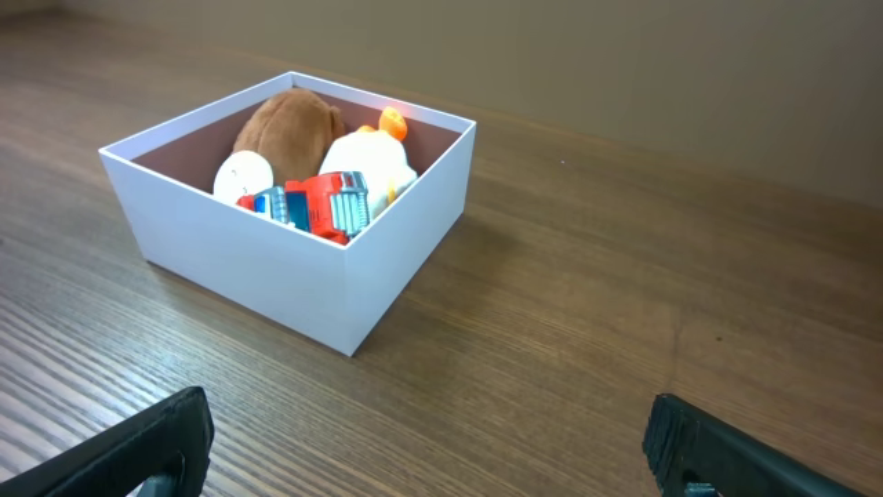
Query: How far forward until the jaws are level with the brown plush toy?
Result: 281 mm
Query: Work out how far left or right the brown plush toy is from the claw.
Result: 114 mm left
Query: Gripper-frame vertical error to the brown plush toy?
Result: 10 mm up
